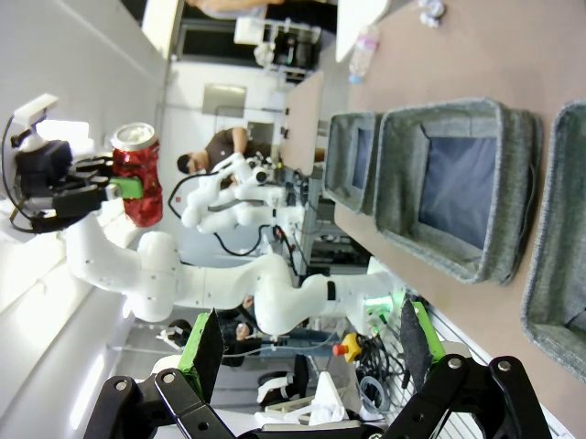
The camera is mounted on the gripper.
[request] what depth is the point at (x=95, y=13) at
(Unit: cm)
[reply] 233.1 cm.
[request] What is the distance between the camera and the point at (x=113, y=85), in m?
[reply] 3.212 m.
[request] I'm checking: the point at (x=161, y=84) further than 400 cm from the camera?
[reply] Yes.
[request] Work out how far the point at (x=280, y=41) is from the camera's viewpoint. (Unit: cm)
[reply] 479.6 cm.
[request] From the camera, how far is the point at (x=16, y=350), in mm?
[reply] 1551 mm.
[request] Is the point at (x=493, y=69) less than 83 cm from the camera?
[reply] Yes.
